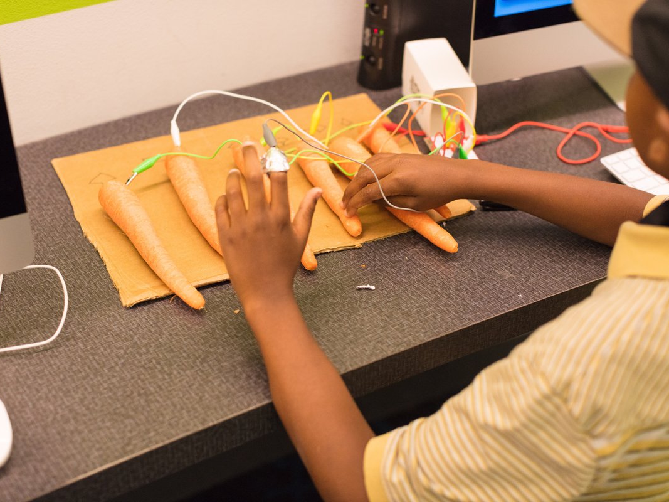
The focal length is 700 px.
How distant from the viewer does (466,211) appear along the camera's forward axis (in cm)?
97

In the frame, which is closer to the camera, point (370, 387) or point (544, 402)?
point (544, 402)

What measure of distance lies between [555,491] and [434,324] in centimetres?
27

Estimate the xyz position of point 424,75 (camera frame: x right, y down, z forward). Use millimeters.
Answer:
(139, -272, 1093)

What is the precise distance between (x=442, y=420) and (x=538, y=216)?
42 cm

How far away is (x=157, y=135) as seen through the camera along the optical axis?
3.69 feet

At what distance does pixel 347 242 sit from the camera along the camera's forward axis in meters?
0.92

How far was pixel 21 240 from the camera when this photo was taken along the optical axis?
75cm

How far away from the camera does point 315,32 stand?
131 cm

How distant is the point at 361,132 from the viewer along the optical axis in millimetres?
1110

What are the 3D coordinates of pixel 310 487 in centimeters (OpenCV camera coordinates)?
(-4, 44, 132)

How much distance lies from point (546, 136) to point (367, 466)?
2.32 feet

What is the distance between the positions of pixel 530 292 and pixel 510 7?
0.48m

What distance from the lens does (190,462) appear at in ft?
2.33

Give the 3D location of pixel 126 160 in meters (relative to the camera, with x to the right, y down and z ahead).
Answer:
(-0.31, -0.13, 1.04)

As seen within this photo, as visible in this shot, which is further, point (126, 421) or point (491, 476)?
point (126, 421)

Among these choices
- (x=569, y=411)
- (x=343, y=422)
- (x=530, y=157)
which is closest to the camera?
(x=569, y=411)

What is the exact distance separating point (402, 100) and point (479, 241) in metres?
0.28

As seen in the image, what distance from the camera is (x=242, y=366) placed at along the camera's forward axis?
0.76 m

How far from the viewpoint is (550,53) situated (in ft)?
3.85

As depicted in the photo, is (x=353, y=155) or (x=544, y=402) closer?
(x=544, y=402)

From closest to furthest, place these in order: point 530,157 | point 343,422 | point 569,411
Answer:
1. point 569,411
2. point 343,422
3. point 530,157

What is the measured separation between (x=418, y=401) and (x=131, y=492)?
1.89ft
